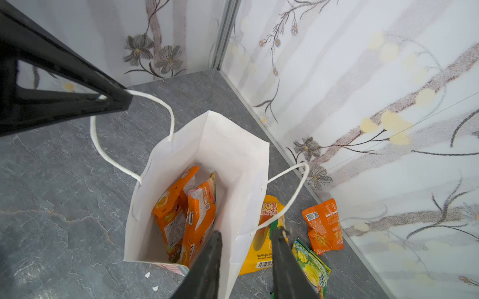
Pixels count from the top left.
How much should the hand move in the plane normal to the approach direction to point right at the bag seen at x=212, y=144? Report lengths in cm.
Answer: left: 6, then down: 5
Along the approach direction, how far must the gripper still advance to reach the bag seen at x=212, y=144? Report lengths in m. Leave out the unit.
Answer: 0.21
